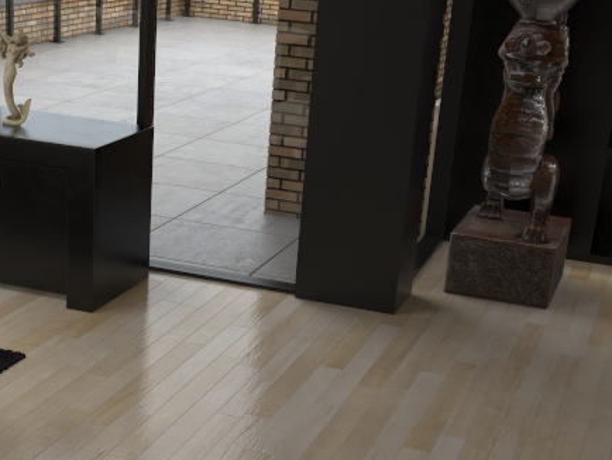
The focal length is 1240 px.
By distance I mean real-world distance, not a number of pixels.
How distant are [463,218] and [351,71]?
1755mm

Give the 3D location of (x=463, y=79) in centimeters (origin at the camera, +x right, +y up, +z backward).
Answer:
(85, 80, -694)

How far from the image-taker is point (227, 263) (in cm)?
614

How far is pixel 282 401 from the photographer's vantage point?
473 cm

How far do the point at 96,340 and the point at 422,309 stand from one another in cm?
162

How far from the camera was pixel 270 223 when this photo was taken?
6.03 meters

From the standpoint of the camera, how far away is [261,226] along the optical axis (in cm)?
604

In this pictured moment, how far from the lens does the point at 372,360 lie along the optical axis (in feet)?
17.2

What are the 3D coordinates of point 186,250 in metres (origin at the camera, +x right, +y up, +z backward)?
(-0.59, -0.10, -6.19)

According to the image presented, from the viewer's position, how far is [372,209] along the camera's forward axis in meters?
5.75

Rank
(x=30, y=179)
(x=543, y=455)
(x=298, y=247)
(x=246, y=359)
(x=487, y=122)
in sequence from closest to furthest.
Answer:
(x=543, y=455)
(x=246, y=359)
(x=30, y=179)
(x=298, y=247)
(x=487, y=122)

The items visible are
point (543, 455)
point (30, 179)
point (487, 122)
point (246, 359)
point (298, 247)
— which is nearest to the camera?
point (543, 455)

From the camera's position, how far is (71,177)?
17.7 ft

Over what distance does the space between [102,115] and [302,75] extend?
105 cm

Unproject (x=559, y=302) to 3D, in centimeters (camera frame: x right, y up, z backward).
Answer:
(125, -36, -622)

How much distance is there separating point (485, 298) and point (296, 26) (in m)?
1.61

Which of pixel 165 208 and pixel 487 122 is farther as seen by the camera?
pixel 487 122

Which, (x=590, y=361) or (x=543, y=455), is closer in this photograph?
(x=543, y=455)

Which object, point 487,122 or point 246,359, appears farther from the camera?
point 487,122

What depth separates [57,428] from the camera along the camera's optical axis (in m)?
4.33

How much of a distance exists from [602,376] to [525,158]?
126 cm

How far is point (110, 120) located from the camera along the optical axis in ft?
19.6

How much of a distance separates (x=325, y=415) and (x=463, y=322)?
137cm
